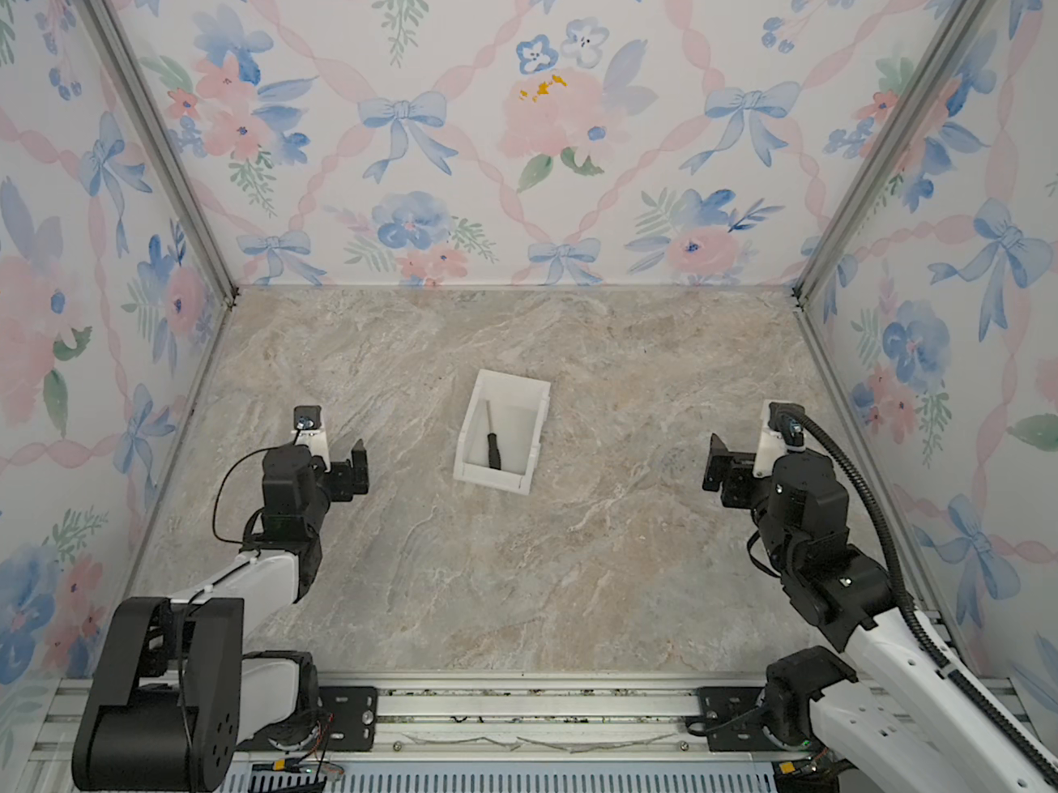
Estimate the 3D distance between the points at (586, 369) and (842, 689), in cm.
59.7
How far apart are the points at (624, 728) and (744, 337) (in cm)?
71.0
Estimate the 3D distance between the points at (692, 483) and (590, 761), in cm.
41.9
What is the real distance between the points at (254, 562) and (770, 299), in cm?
105.9
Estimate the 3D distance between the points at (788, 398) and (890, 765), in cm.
60.6
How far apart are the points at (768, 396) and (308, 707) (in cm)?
85.9
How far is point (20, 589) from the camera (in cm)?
71.2
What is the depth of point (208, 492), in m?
0.953
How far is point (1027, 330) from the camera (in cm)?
75.8
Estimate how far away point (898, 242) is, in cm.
99.7
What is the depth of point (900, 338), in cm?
99.0
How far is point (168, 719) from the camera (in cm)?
42.3
